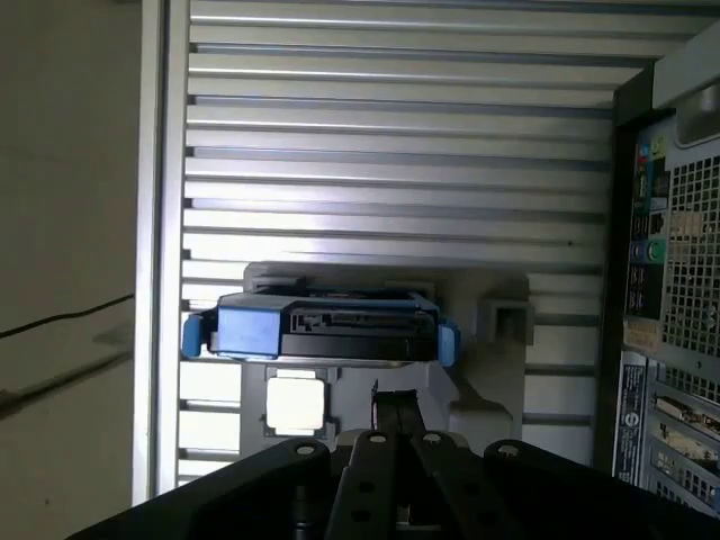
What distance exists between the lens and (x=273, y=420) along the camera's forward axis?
0.323 m

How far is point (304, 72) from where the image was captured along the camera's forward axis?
33.7cm

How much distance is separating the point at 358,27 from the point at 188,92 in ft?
0.462

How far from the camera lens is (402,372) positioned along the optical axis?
335 mm

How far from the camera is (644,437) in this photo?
0.316m

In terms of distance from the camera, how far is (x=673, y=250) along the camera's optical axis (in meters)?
0.273

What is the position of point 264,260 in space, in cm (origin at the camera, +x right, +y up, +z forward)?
(-7.5, 0.9, 34.2)

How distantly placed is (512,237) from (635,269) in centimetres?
8.6

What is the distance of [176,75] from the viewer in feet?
1.115

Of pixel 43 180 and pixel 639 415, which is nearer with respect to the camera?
pixel 639 415

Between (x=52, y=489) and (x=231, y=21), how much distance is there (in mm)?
1368

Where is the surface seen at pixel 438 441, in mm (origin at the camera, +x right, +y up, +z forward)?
(19, -43, 111)

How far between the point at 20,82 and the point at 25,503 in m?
1.128

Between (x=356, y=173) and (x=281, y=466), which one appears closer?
(x=281, y=466)

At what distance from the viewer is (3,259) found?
3.810 ft

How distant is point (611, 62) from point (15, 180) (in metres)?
1.388

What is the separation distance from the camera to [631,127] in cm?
30.5

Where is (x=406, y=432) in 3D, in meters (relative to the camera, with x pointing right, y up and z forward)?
(0.013, -0.047, 0.128)

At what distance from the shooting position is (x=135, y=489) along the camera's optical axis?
0.349 m

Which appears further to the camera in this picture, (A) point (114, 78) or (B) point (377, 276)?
(A) point (114, 78)

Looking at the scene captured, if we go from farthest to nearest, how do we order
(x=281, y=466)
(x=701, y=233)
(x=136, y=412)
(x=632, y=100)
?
(x=136, y=412) > (x=632, y=100) > (x=701, y=233) > (x=281, y=466)

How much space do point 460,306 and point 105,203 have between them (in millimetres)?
1126

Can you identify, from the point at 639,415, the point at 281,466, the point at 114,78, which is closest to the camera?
the point at 281,466
